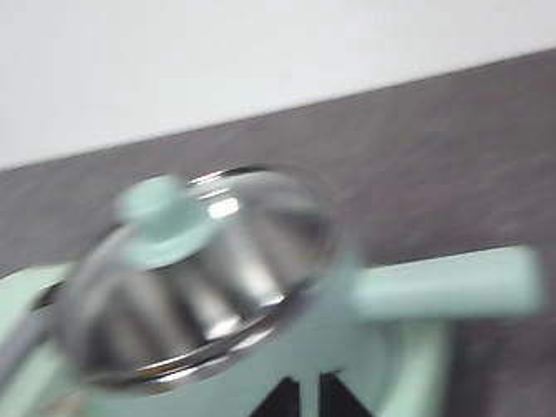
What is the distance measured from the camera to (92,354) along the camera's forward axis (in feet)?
1.218

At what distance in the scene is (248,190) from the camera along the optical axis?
416mm

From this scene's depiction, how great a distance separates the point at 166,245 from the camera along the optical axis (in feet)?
1.178

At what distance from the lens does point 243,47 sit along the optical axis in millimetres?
854

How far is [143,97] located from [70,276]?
0.562 m

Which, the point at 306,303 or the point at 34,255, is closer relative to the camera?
the point at 306,303

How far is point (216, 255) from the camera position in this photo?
366 millimetres

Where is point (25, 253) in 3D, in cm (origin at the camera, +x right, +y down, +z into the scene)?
(-27.2, 4.9, 82.1)

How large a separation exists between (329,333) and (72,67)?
0.704 meters

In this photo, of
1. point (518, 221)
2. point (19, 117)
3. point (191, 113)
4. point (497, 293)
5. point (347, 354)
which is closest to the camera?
point (497, 293)

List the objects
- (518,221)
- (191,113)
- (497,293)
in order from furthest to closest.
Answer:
(191,113) → (518,221) → (497,293)

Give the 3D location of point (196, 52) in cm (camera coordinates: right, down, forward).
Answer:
(-9.4, -18.1, 87.7)

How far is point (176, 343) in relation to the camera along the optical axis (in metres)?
0.353

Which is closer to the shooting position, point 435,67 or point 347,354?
point 347,354

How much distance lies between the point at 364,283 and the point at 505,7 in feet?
1.577

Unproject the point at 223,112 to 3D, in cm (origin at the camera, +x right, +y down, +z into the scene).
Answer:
(-6.6, -11.7, 91.4)

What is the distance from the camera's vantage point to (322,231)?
0.363 meters

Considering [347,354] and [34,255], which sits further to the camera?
[34,255]

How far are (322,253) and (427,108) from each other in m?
0.425

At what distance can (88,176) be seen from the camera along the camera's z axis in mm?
934

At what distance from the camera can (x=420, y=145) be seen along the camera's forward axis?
679mm

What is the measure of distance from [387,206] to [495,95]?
17.5cm

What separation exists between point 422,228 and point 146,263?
275mm
